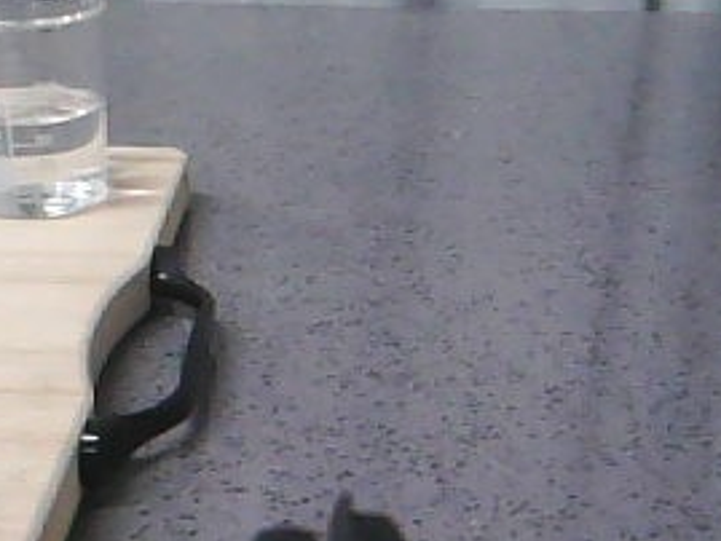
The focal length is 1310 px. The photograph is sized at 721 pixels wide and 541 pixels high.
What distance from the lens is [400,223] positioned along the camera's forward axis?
0.443m

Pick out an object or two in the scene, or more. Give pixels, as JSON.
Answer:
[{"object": "beaker", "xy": [30, 100]}]

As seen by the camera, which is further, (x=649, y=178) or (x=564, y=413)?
(x=649, y=178)

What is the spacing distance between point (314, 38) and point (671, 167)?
24.2 centimetres

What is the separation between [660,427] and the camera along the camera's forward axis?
323 millimetres

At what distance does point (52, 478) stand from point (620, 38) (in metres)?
0.496

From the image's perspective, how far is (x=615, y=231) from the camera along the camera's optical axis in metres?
0.442

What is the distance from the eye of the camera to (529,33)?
696 millimetres

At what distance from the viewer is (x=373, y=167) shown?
49.8cm

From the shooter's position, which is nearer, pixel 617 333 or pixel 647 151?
pixel 617 333

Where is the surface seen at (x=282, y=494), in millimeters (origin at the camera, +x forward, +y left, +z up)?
(291, 17, -50)

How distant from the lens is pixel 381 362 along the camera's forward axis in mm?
350

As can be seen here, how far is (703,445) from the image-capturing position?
1.034ft

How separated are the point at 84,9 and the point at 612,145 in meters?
0.225

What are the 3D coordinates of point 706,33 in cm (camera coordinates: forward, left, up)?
(70.2, -18.4, 12.6)

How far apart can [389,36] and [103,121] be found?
310mm

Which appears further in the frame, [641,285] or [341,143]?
[341,143]

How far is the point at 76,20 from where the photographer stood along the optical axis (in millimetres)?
372
